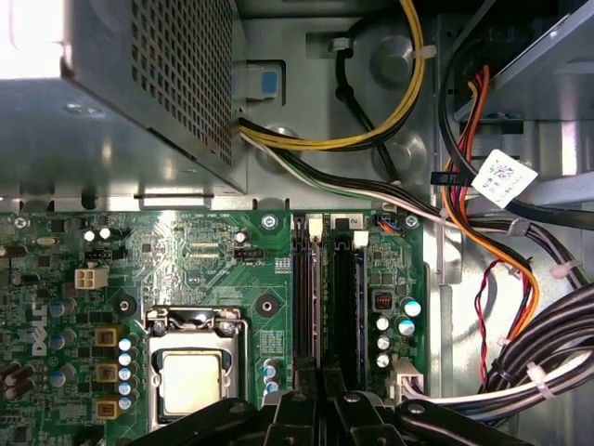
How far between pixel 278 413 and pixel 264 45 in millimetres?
184

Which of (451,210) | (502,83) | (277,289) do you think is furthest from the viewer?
(277,289)

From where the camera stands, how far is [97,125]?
72mm

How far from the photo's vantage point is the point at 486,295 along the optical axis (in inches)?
7.96

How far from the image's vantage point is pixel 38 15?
50 mm

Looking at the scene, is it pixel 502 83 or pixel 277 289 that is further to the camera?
pixel 277 289

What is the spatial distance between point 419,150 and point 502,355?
4.33 inches

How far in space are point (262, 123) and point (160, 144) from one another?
4.78 inches

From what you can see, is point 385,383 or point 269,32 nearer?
point 385,383

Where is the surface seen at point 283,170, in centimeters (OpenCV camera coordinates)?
(-0.6, -3.1, 20.0)

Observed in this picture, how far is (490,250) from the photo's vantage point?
0.545 ft

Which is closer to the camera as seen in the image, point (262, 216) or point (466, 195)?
point (466, 195)

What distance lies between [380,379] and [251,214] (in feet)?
0.339

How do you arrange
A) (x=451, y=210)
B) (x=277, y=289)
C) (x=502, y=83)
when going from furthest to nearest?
(x=277, y=289)
(x=451, y=210)
(x=502, y=83)

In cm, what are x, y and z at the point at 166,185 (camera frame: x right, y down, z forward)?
(-5.6, -1.8, 16.1)

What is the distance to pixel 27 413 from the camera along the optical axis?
19.1 cm

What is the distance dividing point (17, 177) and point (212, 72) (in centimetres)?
8.2

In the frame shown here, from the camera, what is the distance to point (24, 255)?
193 mm

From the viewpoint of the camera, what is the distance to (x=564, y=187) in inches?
3.99

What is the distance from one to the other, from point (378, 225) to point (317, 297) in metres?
0.049

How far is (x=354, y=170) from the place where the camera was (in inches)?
7.77

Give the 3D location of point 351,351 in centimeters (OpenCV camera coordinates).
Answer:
(2.6, 5.7, 16.9)

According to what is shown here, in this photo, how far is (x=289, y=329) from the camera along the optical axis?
18.7 cm
